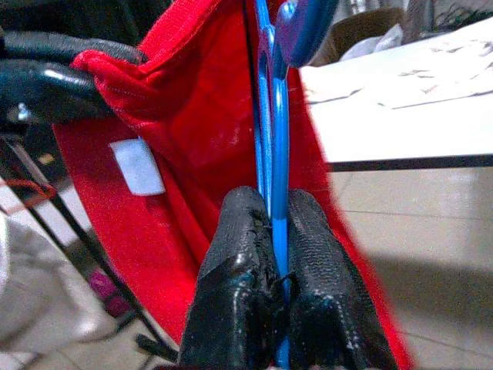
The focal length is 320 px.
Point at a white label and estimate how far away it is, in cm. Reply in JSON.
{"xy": [139, 166], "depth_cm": 14.6}
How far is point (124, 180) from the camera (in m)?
0.156
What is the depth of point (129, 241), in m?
0.170
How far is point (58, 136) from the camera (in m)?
0.148
